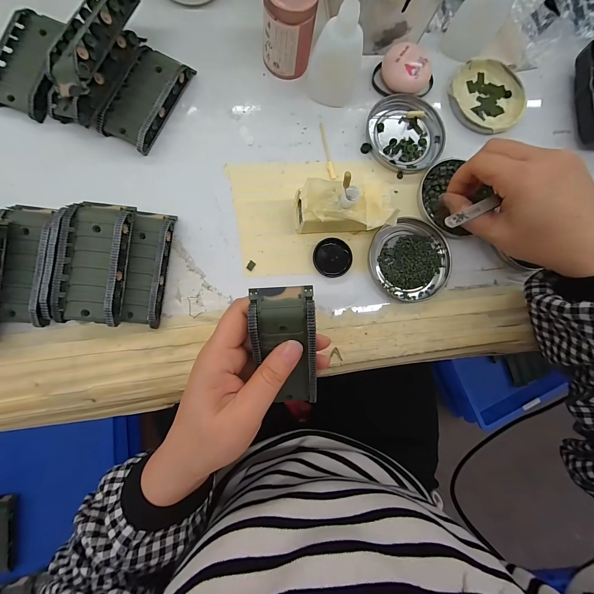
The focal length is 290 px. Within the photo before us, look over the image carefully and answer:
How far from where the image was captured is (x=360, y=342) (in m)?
0.267

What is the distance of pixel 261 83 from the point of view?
0.933 ft

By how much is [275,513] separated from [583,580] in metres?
0.226

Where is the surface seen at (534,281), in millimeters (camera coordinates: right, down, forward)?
(215, -14, 263)

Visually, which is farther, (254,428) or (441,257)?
(441,257)

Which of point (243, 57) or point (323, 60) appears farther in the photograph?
point (243, 57)

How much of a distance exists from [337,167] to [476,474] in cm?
126.5

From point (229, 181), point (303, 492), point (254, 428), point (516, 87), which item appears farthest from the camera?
point (516, 87)

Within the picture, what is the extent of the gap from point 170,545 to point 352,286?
255 mm

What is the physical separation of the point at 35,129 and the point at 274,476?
0.386 m

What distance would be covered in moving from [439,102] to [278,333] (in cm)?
31.9

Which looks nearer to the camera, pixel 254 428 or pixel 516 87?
pixel 254 428

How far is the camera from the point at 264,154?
278mm

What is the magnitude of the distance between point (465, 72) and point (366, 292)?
267 mm

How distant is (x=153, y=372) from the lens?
238 mm

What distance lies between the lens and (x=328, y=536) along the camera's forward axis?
0.208 metres

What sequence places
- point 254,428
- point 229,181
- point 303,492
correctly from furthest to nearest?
point 229,181
point 303,492
point 254,428

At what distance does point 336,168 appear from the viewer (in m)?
0.282

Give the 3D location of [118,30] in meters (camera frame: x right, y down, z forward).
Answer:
(-0.143, -0.214, 0.233)

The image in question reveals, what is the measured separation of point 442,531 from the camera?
21.0cm

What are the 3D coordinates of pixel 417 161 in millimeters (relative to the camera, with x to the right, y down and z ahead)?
(121, -137, 293)

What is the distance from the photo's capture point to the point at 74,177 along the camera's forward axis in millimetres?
262

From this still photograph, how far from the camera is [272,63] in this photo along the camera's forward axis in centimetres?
27.5
